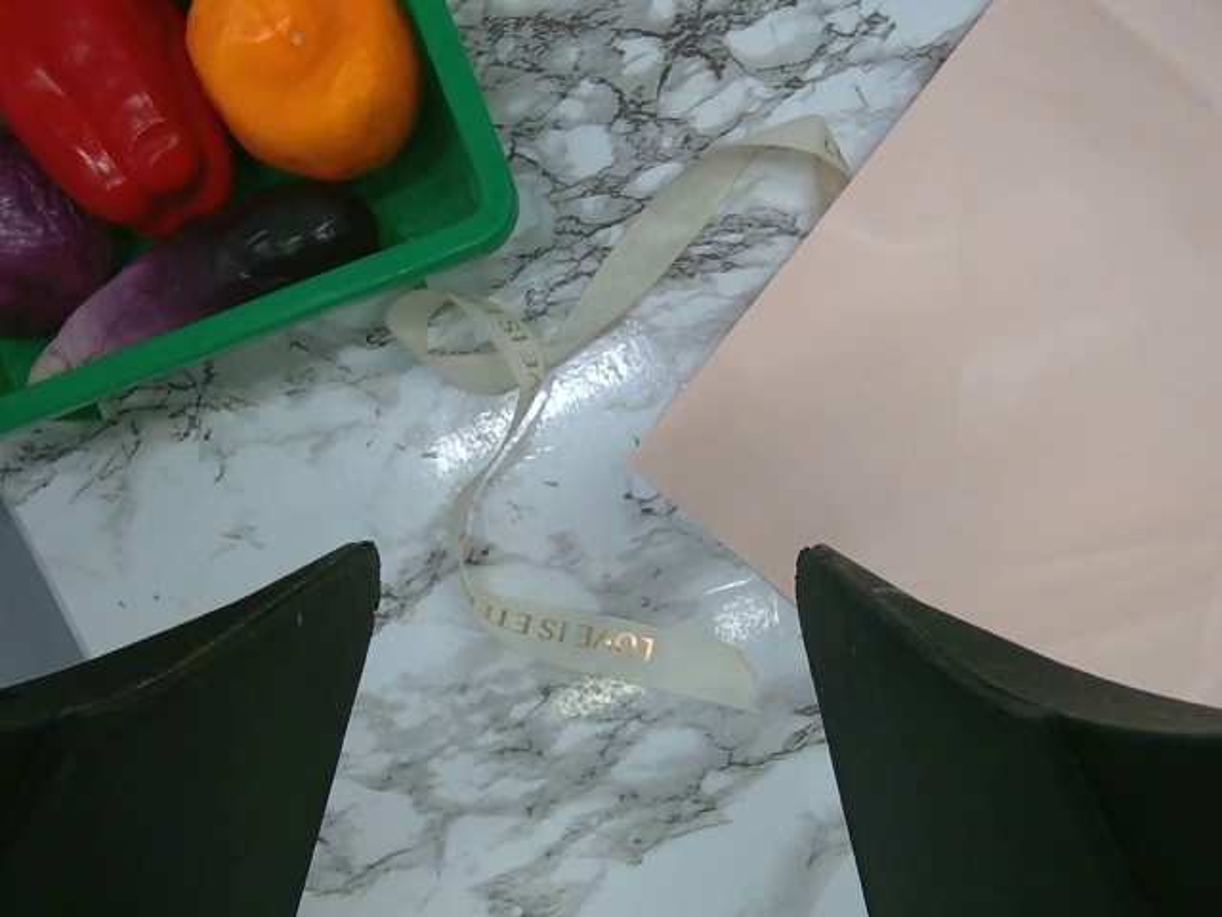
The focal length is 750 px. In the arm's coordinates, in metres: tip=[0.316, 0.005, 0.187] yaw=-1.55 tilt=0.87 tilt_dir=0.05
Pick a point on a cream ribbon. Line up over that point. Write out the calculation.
Cream ribbon: at (583, 640)
Spot straight below the gripper: (614, 508)
Offset right in the image ≈ -0.013 m
Offset up in the image ≈ -0.057 m
Image right, in the arm's axes = (cos(yaw), sin(yaw)) = (cos(-1.55), sin(-1.55)) = (0.021, -1.000)
Image up, in the arm's axes = (-sin(yaw), cos(yaw)) = (1.000, 0.021)
Move = offset right × image right + offset up × image up = -0.013 × (0.021, -1.000) + (-0.057) × (1.000, 0.021) = (-0.057, 0.012) m
Target = tip + move = (0.316, 0.005) + (-0.057, 0.012) = (0.259, 0.017) m
Distance to move = √((-0.057)² + 0.012²) = 0.058 m
Already lined up (within 0.02 m)? 0.058 ≥ 0.02, so no
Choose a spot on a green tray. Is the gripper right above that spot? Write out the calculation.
Green tray: at (443, 201)
Spot straight below the gripper: (614, 508)
Offset right in the image ≈ -0.070 m
Offset up in the image ≈ 0.127 m
Image right, in the arm's axes = (cos(yaw), sin(yaw)) = (cos(-1.55), sin(-1.55)) = (0.021, -1.000)
Image up, in the arm's axes = (-sin(yaw), cos(yaw)) = (1.000, 0.021)
Move = offset right × image right + offset up × image up = -0.070 × (0.021, -1.000) + 0.127 × (1.000, 0.021) = (0.126, 0.073) m
Target = tip + move = (0.316, 0.005) + (0.126, 0.073) = (0.442, 0.078) m
Distance to move = √(0.126² + 0.073²) = 0.146 m
Lined up (within 0.02 m)? 0.146 ≥ 0.02, so no
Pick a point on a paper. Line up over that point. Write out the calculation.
Paper: at (965, 396)
Spot straight below the gripper: (614, 508)
Offset right in the image ≈ 0.148 m
Offset up in the image ≈ 0.047 m
Image right, in the arm's axes = (cos(yaw), sin(yaw)) = (cos(-1.55), sin(-1.55)) = (0.021, -1.000)
Image up, in the arm's axes = (-sin(yaw), cos(yaw)) = (1.000, 0.021)
Move = offset right × image right + offset up × image up = 0.148 × (0.021, -1.000) + 0.047 × (1.000, 0.021) = (0.050, -0.147) m
Target = tip + move = (0.316, 0.005) + (0.050, -0.147) = (0.366, -0.142) m
Distance to move = √(0.050² + (-0.147)²) = 0.155 m
Already lined up (within 0.02 m)? 0.155 ≥ 0.02, so no
